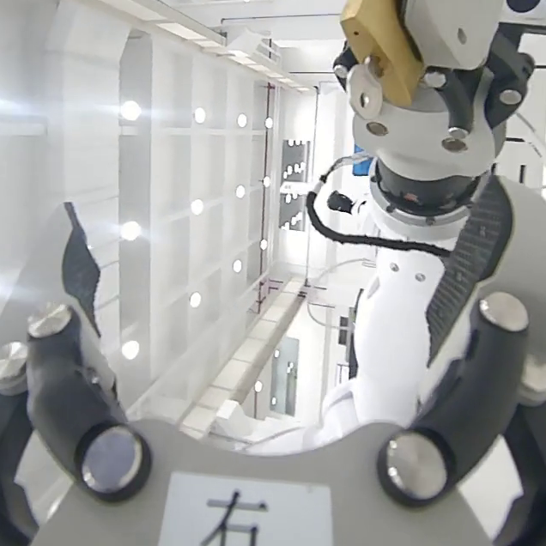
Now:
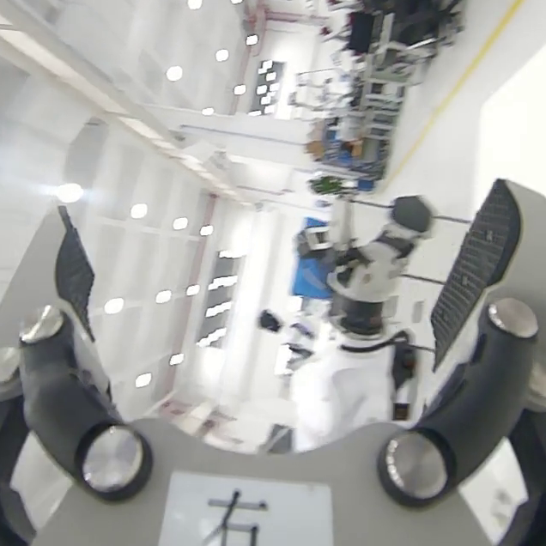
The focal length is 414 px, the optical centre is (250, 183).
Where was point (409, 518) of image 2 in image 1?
on the gripper
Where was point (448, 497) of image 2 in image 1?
on the gripper
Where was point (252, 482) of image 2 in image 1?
on the gripper
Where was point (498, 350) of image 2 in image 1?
on the gripper
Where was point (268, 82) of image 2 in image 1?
out of view
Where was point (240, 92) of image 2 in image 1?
out of view
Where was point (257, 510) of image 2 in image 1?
on the gripper
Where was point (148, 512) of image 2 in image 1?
on the gripper
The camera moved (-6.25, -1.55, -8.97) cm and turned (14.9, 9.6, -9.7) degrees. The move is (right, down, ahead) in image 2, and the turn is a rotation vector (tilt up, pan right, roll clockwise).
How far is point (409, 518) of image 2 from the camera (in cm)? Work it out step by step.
Same point in image 1: it moves with the camera, so can't triangulate
Depth by eye ~ 6.5 cm
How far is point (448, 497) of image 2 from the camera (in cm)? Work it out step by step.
Same point in image 1: it moves with the camera, so can't triangulate
Depth by eye ~ 6.7 cm
